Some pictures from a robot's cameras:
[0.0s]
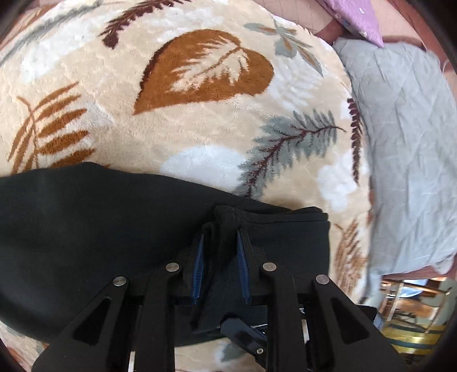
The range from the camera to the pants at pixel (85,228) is 8cm.
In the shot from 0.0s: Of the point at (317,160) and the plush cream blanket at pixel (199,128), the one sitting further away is the point at (317,160).
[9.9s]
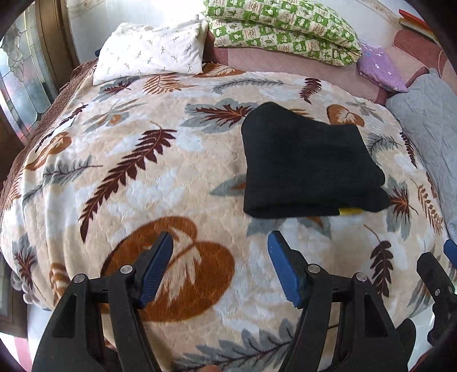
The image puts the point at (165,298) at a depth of 14cm.
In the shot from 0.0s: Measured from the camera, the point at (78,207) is 8cm away.
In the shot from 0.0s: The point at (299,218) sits 13cm from the camera.
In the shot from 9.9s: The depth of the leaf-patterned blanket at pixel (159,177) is 22cm.
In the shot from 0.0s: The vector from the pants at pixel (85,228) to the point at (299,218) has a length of 15cm.
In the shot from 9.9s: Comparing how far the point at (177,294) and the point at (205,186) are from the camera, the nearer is the point at (177,294).
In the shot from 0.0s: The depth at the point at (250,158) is 15cm.
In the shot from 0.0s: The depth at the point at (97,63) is 10cm.
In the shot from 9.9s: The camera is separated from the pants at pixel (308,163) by 19cm.
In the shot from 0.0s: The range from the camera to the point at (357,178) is 24cm.
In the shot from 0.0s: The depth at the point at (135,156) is 12cm.
